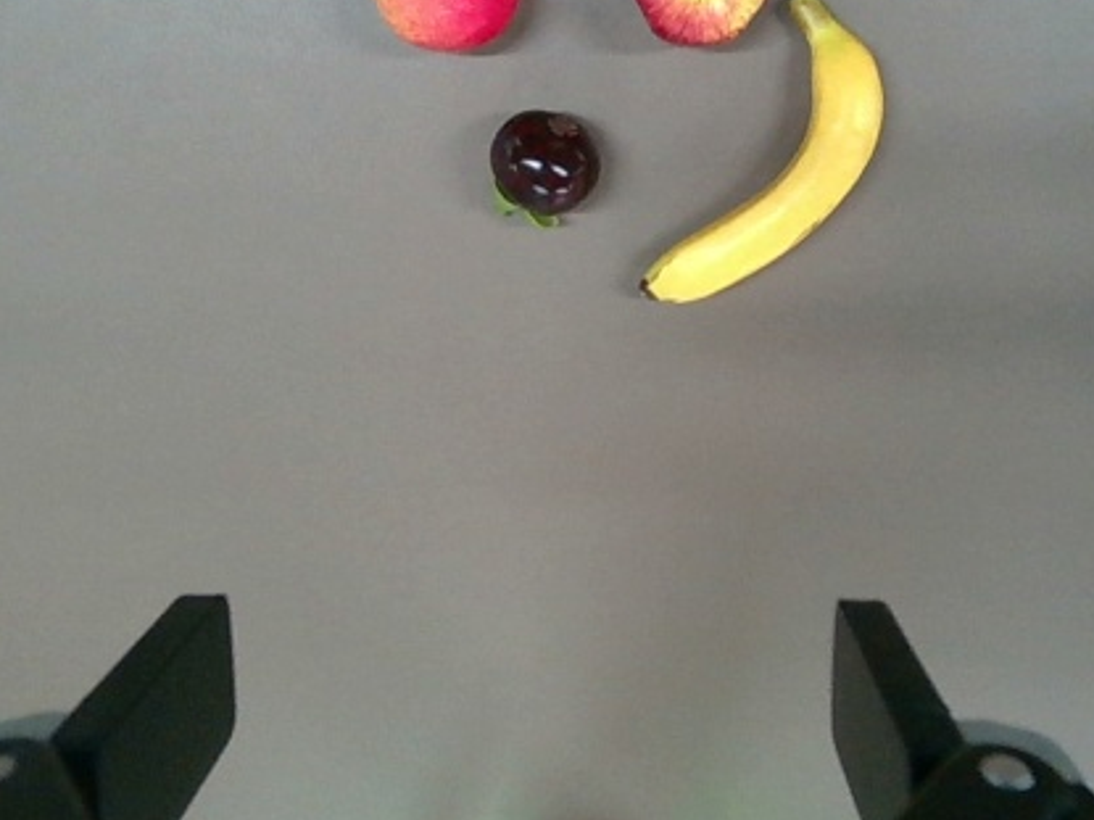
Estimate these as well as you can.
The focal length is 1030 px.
[request] To bring the banana to the small dark fruit near (544, 156), should the robot move it toward the left or the right side of the image?
[reply] Left.
[request] Is the measured width of the small dark fruit near (544, 156) above 0.025 meters? Yes or no?
[reply] Yes.
